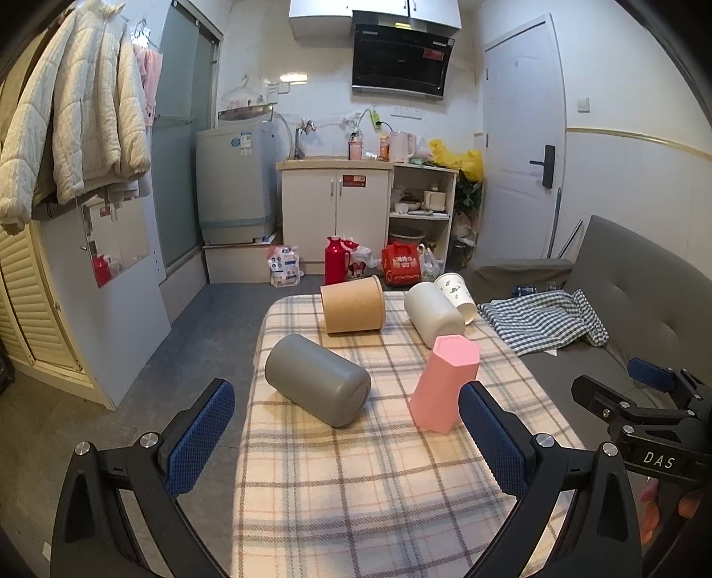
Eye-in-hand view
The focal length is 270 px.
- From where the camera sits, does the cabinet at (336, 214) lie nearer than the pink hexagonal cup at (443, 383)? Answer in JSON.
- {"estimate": false}
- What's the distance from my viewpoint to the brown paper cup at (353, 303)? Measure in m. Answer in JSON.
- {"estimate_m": 0.399}
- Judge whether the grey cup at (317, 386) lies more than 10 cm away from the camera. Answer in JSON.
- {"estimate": true}
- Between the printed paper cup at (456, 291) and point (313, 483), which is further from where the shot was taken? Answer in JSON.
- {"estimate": "printed paper cup at (456, 291)"}
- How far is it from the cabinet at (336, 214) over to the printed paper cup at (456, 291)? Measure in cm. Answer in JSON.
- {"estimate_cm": 143.9}
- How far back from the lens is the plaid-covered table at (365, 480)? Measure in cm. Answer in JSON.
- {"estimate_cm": 22.1}
